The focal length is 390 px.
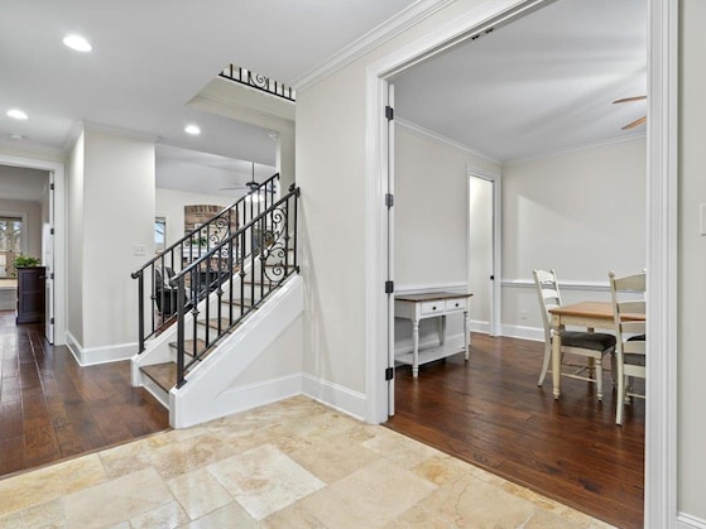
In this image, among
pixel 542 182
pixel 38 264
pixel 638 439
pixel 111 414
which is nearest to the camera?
pixel 638 439

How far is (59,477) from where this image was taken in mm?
2006

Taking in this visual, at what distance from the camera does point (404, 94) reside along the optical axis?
11.9ft

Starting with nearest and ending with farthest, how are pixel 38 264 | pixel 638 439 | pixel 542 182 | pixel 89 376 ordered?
pixel 638 439
pixel 89 376
pixel 542 182
pixel 38 264

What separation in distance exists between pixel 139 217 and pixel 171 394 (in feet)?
9.19

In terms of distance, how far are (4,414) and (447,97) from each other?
4.44 metres

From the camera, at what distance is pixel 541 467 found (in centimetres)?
207

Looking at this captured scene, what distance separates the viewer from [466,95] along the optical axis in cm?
361

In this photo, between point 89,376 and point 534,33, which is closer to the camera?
point 534,33

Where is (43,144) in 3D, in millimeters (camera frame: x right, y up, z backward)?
(-3962, 1536, -5076)

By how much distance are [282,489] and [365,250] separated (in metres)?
1.51

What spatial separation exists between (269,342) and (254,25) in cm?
223

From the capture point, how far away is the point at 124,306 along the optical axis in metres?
4.59

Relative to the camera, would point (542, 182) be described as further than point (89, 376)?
Yes

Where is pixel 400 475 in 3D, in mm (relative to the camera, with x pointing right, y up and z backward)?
(249, -1089, -1989)

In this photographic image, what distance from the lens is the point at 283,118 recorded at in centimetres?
441

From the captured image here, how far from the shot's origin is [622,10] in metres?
2.34

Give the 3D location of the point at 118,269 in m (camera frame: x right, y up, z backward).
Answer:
(-2.70, -0.06, -4.53)

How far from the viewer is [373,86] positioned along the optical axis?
2680 millimetres

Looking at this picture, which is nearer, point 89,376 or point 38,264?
point 89,376

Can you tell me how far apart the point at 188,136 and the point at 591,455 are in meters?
5.03

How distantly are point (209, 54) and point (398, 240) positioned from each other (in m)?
2.47

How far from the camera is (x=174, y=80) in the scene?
3.33m
